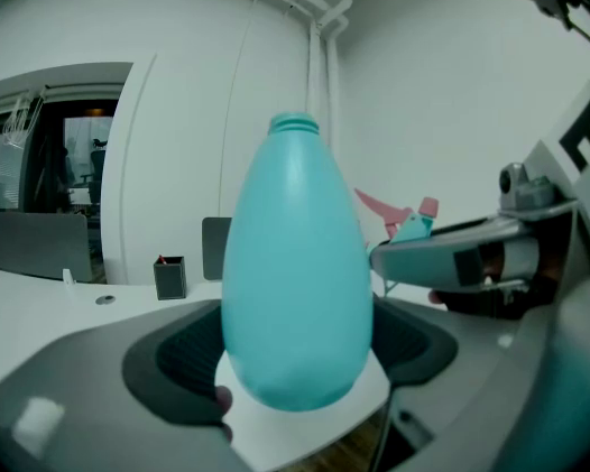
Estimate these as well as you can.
<question>If I'm looking through this camera, how far away is the point at [377, 252]? Answer in a sentence.</question>
<answer>That's 127 mm.</answer>
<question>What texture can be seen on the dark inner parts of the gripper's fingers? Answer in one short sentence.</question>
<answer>They have a ribbed texture with many fine ridges.</answer>
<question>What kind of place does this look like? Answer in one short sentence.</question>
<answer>It looks like an office-like room with white walls and a white desk.</answer>
<question>Tell me which of the point at [237, 184] and the spot at [295, 256] sits nearer to the lens. Tell me briefly.</question>
<answer>Going with the spot at [295, 256].</answer>
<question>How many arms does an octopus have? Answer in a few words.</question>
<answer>Eight arms</answer>
<question>Is it the point at [294, 191] or the point at [177, 126] that's closer to the camera? Tell me briefly.</question>
<answer>The point at [294, 191], I think.</answer>
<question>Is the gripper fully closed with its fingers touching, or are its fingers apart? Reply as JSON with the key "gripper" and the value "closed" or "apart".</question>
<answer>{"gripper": "apart"}</answer>
